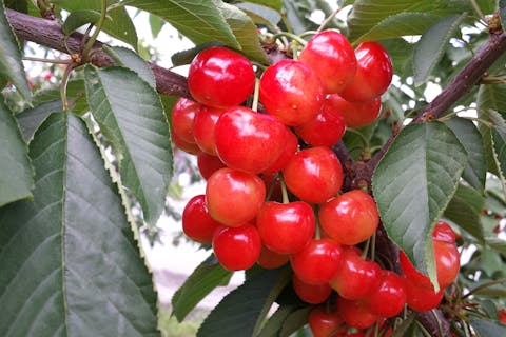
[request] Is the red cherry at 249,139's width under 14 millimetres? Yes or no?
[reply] No
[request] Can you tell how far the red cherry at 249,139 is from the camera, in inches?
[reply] 11.7 inches
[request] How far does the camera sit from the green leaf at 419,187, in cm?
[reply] 30.8 centimetres
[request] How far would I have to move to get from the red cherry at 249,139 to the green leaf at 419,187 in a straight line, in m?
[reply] 0.063 metres
